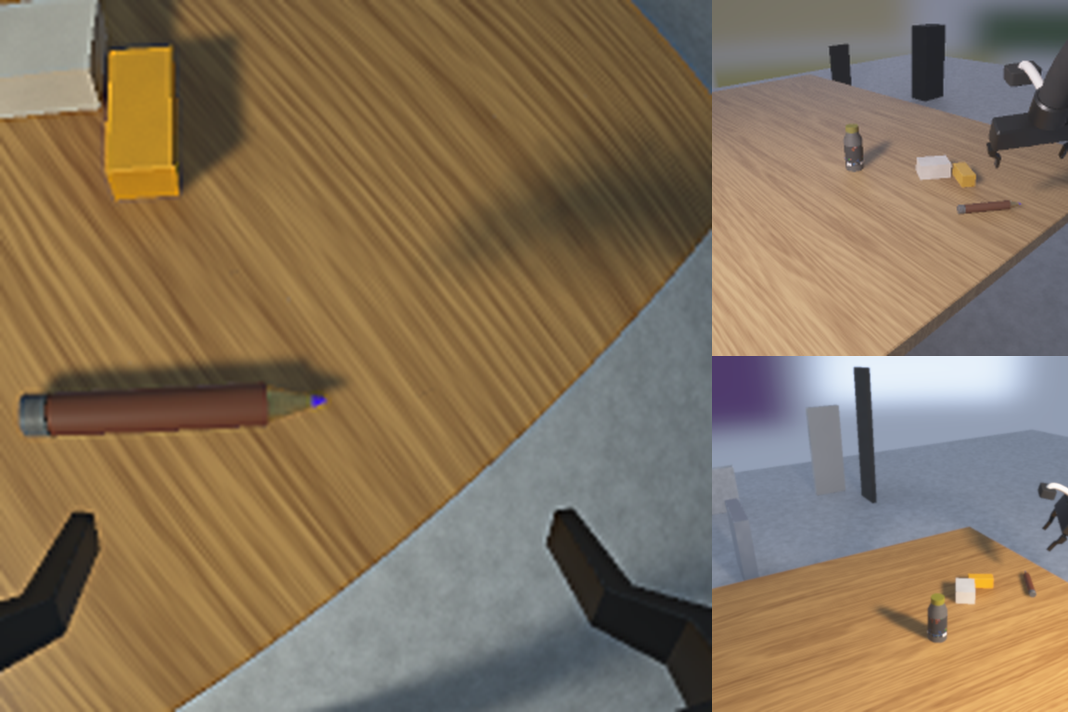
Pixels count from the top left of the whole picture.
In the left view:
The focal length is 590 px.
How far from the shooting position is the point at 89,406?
0.707 ft

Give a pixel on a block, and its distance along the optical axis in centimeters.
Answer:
(143, 122), 22.9 centimeters

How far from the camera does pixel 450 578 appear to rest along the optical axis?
0.976 meters

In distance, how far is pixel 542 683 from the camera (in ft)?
3.217

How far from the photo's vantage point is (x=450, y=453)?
0.867 feet

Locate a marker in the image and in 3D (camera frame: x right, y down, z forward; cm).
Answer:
[160,409], at (-7.6, 2.1, 22.2)

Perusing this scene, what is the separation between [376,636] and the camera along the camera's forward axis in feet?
3.053

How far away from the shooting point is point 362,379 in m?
0.261

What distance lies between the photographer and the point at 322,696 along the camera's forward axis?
892mm
